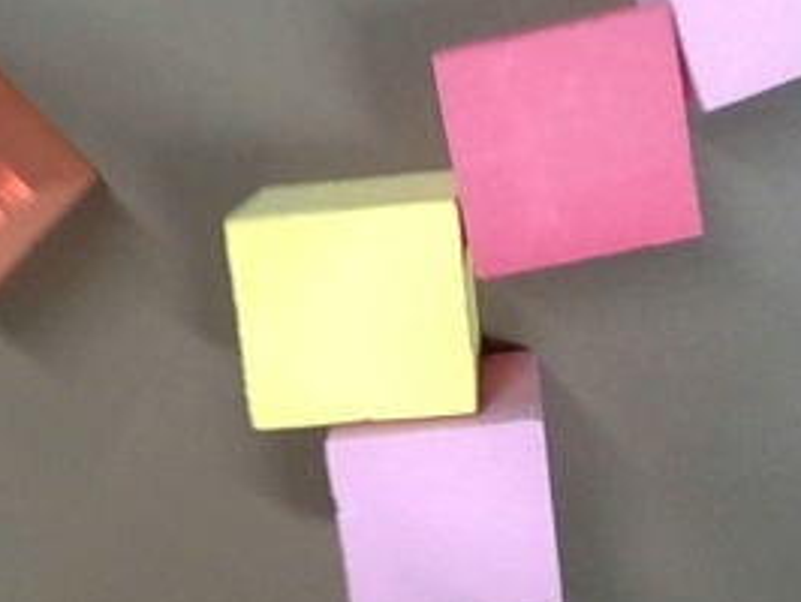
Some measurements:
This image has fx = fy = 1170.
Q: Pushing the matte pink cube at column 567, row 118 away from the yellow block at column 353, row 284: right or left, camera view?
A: right
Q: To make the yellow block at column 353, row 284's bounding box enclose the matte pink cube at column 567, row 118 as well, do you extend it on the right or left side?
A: right
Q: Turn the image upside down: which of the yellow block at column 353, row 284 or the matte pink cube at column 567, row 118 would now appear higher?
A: the yellow block
